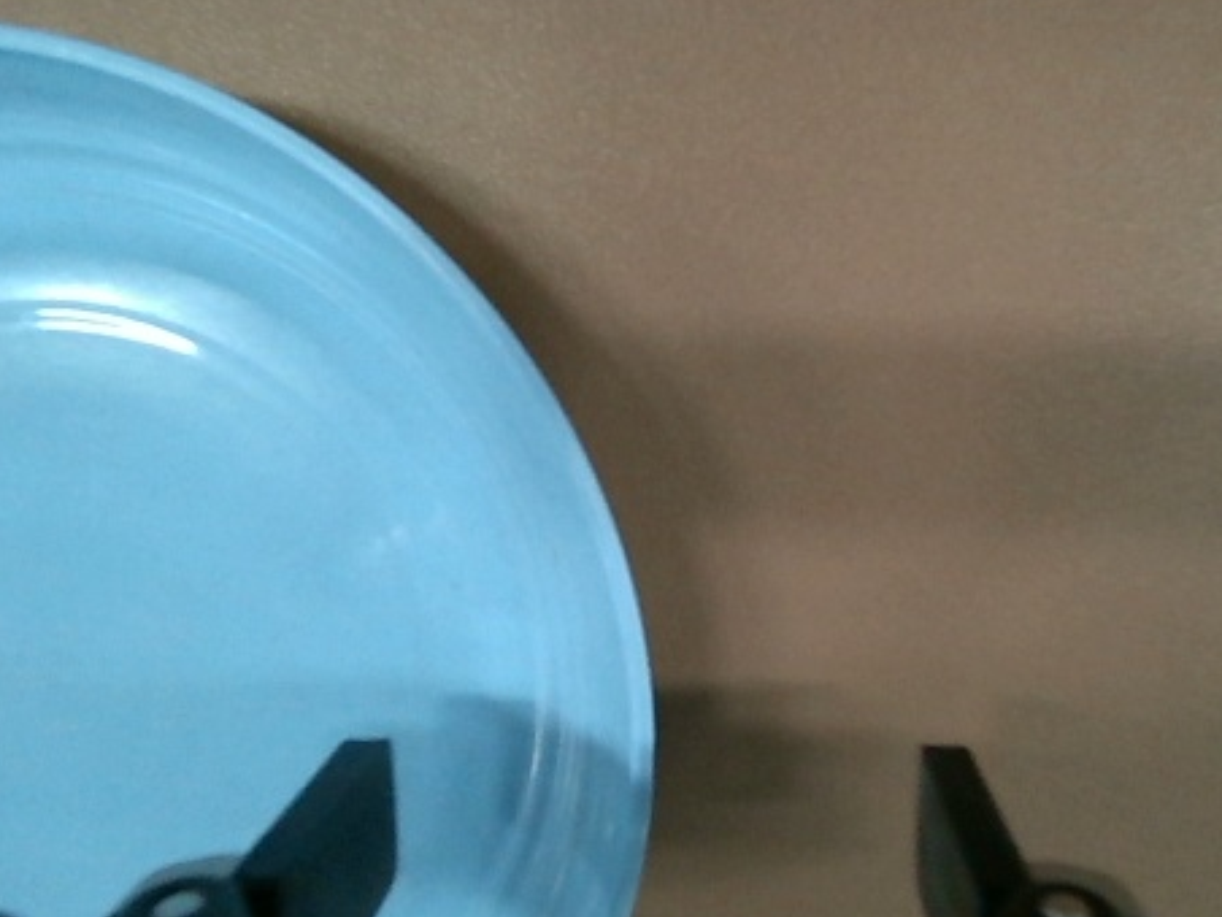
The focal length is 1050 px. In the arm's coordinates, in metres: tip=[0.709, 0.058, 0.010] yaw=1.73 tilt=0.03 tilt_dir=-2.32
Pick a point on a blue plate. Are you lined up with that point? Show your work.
Blue plate: at (160, 563)
Spot straight below the gripper: (665, 782)
Error right in the picture: about -0.077 m
Error up in the picture: about 0.036 m
Picture right, in the arm's axes = (cos(yaw), sin(yaw)) = (cos(1.73), sin(1.73)) = (-0.159, 0.987)
Picture up, in the arm's axes = (-sin(yaw), cos(yaw)) = (-0.987, -0.159)
Move = error right * picture right + error up * picture up = -0.077 * (-0.159, 0.987) + 0.036 * (-0.987, -0.159) = (-0.023, -0.082) m
Target = tip + move = (0.709, 0.058) + (-0.023, -0.082) = (0.686, -0.024) m
Distance to move = sqrt((-0.023)^2 + (-0.082)^2) = 0.085 m
Lined up (within 0.02 m)? 0.085 >= 0.02, so no
